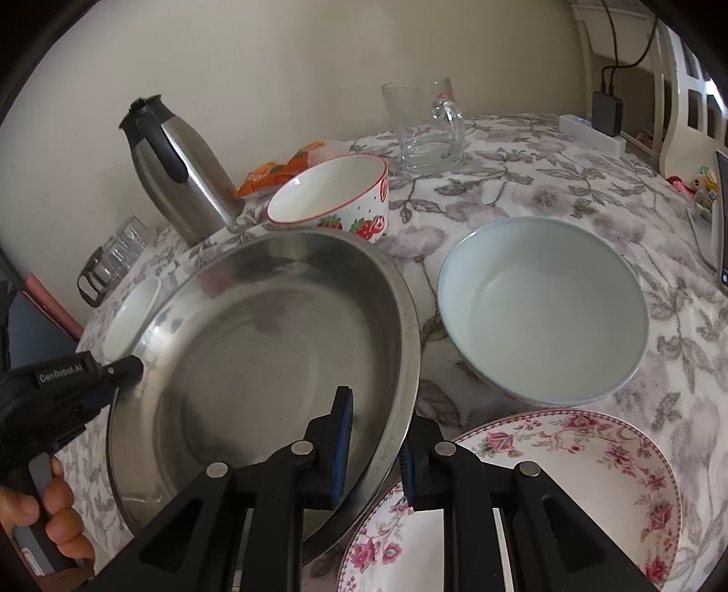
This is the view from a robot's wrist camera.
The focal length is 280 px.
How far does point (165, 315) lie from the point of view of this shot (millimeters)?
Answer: 197
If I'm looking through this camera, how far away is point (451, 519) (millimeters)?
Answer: 53
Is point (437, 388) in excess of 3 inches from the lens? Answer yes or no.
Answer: yes
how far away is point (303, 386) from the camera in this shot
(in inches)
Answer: 6.1
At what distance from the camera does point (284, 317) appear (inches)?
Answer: 7.4
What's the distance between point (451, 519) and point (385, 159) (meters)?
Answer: 0.396
